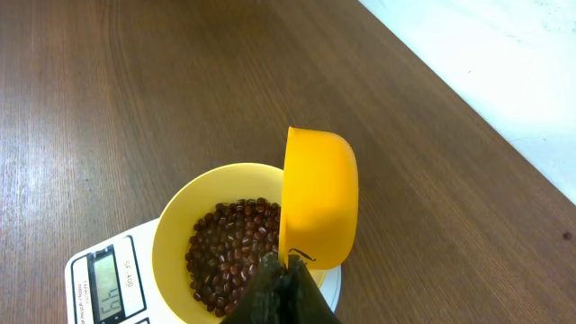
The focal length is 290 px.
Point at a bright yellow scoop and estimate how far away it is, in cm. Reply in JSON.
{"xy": [319, 217], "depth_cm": 10.7}
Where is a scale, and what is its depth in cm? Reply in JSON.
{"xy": [112, 293], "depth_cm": 23.7}
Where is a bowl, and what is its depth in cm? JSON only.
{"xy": [232, 183], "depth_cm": 23.8}
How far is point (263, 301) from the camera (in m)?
0.06
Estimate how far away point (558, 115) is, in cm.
29.3
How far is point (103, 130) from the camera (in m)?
0.35
